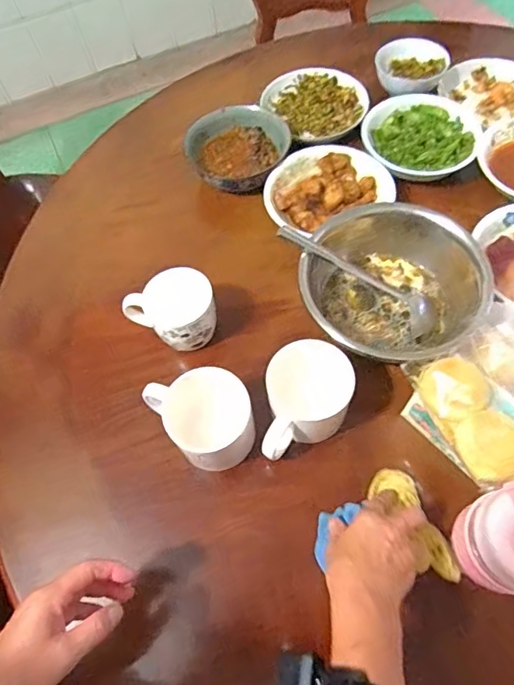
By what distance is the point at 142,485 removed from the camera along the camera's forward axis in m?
0.56

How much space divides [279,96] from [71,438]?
0.66m

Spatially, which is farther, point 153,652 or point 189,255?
point 153,652

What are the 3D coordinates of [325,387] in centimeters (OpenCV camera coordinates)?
(7.2, 4.7, 50.1)

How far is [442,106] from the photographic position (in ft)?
2.54

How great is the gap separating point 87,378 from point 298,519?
31.7 centimetres

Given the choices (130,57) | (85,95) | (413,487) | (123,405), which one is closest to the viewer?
(413,487)

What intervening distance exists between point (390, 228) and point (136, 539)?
1.603ft

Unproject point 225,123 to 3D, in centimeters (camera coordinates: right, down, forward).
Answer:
(-5.1, -35.9, 78.3)

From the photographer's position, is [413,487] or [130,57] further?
[130,57]

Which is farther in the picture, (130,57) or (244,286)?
(130,57)

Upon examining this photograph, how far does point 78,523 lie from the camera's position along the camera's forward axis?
21.35 inches

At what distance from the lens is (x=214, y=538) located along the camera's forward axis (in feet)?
1.71

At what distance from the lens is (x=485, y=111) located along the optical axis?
0.81m

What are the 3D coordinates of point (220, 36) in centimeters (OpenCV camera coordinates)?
(-17.9, -148.7, 233.0)

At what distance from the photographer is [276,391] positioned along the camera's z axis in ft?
1.68

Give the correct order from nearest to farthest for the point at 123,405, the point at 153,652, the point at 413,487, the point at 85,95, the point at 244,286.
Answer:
the point at 413,487 → the point at 123,405 → the point at 244,286 → the point at 153,652 → the point at 85,95

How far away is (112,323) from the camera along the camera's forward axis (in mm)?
660

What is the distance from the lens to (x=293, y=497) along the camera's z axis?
1.760ft

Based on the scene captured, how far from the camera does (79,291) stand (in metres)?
0.70

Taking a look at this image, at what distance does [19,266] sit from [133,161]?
0.27 metres

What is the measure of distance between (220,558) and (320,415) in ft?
0.62

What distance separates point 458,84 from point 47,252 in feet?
2.41
